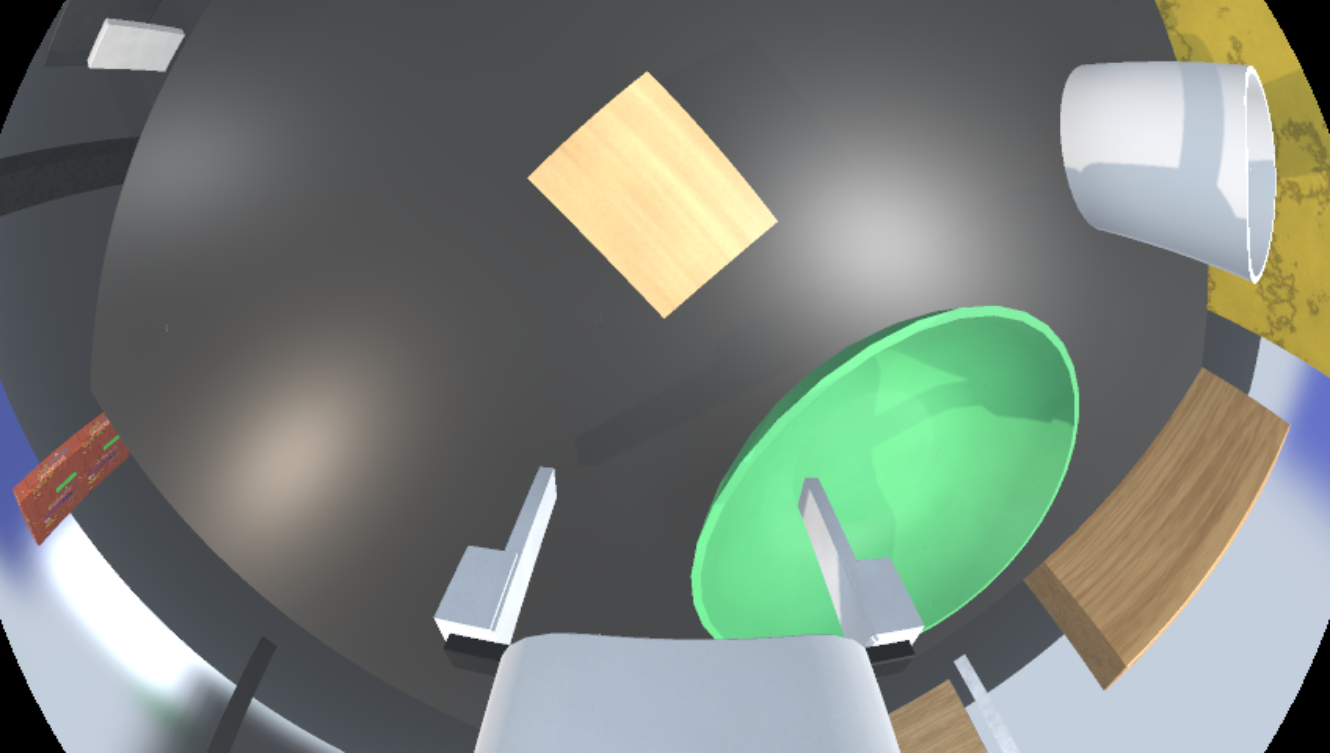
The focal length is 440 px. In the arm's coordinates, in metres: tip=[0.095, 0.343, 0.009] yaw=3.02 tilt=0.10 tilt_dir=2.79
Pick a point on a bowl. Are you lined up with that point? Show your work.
Bowl: at (894, 471)
Spot straight below the gripper: (676, 467)
Offset right in the picture ≈ 0.103 m
Offset up in the picture ≈ -0.007 m
Picture right, in the arm's axes = (cos(yaw), sin(yaw)) = (cos(3.02), sin(3.02)) = (-0.993, 0.121)
Picture up, in the arm's axes = (-sin(yaw), cos(yaw)) = (-0.121, -0.993)
Move = offset right × picture right + offset up × picture up = 0.103 × (-0.993, 0.121) + (-0.007) × (-0.121, -0.993) = (-0.101, 0.019) m
New position = tip + move = (0.095, 0.343) + (-0.101, 0.019) = (-0.006, 0.362) m
Distance to move = √((-0.101)² + 0.019²) = 0.103 m
Lined up (within 0.02 m)? 0.103 ≥ 0.02, so no
